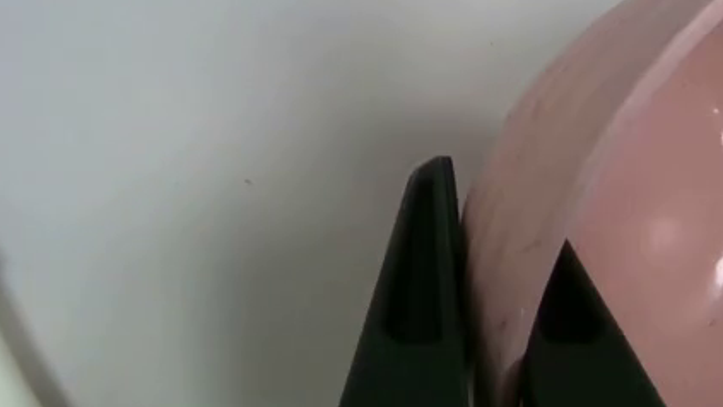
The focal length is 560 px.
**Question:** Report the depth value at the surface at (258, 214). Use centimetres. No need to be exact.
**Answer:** 17 cm

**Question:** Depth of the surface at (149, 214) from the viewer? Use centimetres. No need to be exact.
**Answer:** 17 cm

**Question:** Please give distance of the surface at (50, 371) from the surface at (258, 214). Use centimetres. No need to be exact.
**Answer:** 7 cm

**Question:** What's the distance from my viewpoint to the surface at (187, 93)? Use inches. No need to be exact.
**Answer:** 7 in

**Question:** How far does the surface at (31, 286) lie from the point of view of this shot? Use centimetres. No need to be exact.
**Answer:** 16 cm

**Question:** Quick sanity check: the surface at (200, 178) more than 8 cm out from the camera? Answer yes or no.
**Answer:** Yes

